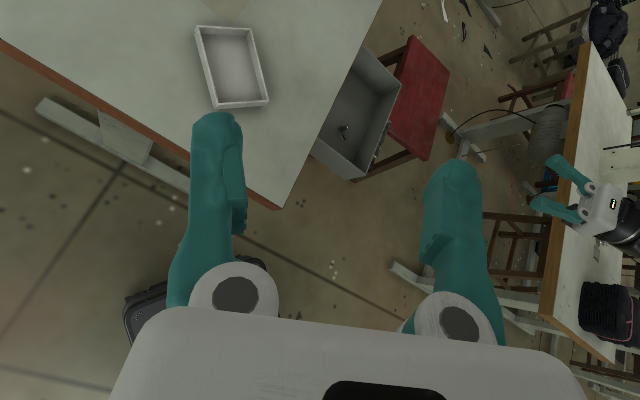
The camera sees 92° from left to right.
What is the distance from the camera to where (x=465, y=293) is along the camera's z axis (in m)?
0.08

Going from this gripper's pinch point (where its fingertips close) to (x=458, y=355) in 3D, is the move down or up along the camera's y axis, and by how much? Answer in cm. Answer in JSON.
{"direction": "down", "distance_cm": 4.1}

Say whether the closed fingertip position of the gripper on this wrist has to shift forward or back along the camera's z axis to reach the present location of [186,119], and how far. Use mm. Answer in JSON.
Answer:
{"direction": "forward", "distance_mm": 301}

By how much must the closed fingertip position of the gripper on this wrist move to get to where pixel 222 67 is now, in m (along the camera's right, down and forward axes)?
(-0.149, -0.176, 0.331)

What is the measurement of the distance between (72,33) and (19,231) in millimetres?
815

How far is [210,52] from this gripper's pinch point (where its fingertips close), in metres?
0.41

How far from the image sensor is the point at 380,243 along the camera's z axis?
1.61 meters

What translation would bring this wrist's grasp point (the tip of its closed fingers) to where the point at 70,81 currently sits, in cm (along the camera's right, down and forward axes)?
(-29.4, -12.0, 23.7)

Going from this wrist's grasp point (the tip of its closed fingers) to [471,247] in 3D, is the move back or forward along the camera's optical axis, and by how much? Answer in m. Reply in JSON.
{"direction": "back", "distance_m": 0.030}

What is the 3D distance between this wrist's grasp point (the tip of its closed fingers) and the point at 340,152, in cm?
60.2

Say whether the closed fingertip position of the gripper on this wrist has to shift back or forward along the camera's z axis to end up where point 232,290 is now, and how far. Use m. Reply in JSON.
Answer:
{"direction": "back", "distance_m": 0.057}

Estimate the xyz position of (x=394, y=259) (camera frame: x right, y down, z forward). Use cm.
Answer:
(39.6, 31.6, 165.9)

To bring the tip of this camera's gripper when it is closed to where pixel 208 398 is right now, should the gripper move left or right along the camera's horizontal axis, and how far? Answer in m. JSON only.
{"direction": "left", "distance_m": 0.021}

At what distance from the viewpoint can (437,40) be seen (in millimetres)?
2017

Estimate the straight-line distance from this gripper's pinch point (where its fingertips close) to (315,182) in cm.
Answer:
130.9

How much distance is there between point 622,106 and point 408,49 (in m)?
1.20

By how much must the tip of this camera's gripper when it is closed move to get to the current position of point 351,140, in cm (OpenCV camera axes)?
(6.7, -12.4, 61.4)

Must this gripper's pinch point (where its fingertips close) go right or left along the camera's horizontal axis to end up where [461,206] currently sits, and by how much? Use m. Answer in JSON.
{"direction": "right", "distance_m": 0.040}

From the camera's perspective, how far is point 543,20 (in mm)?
2942

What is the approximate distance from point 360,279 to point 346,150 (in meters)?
0.95
